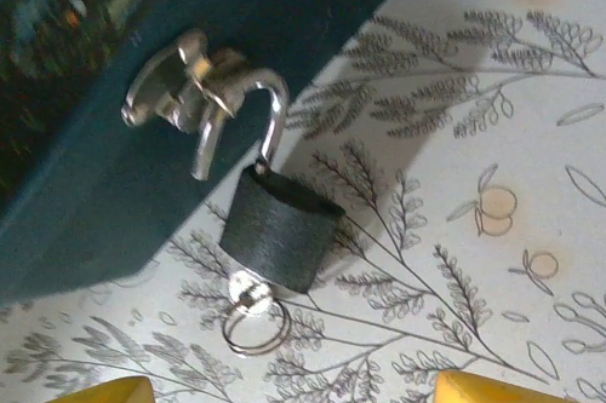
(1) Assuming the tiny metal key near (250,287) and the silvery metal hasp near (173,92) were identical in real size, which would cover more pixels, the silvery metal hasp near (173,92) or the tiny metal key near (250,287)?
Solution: the silvery metal hasp
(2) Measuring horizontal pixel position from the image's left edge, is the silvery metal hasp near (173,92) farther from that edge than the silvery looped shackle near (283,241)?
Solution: no
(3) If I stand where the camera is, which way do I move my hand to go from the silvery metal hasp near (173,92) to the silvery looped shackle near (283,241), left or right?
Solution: right
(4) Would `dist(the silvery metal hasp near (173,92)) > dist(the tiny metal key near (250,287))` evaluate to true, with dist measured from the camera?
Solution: no
